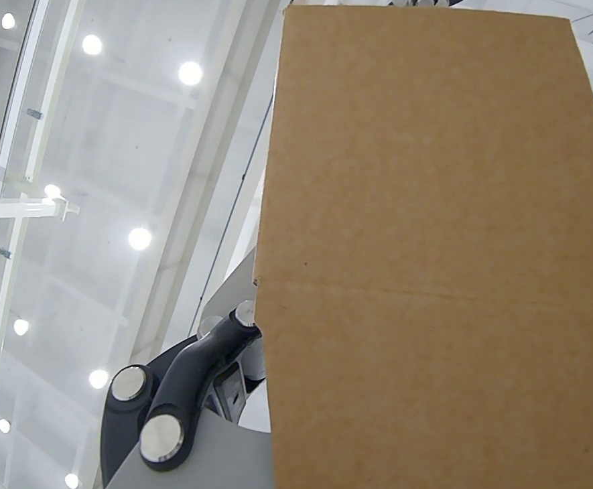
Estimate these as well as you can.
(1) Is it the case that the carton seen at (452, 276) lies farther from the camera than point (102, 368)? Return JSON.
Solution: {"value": false}
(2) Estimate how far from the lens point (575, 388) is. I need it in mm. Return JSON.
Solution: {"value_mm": 50}
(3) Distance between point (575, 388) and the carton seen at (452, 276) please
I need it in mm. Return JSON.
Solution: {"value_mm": 25}
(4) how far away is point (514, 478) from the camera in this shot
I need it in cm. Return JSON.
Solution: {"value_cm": 4.8}
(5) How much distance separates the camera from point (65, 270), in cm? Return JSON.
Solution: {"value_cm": 399.0}
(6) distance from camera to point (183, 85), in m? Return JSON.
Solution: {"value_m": 3.198}
